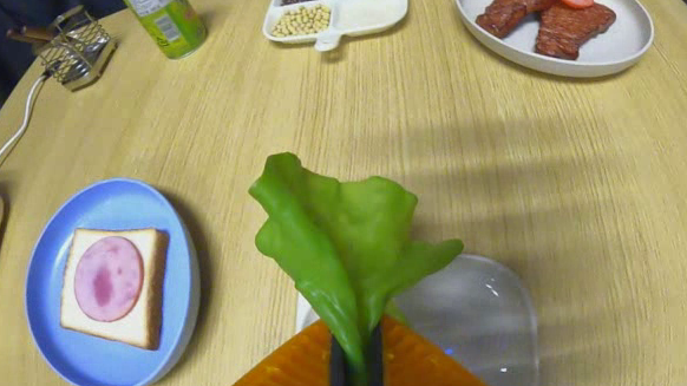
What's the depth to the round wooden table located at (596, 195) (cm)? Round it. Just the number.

22

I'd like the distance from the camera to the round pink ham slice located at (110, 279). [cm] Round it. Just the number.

24

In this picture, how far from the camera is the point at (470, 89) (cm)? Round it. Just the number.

29

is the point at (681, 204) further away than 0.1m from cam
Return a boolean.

True

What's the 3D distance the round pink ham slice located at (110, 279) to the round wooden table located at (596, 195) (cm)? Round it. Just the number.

35

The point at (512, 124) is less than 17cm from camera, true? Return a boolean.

False

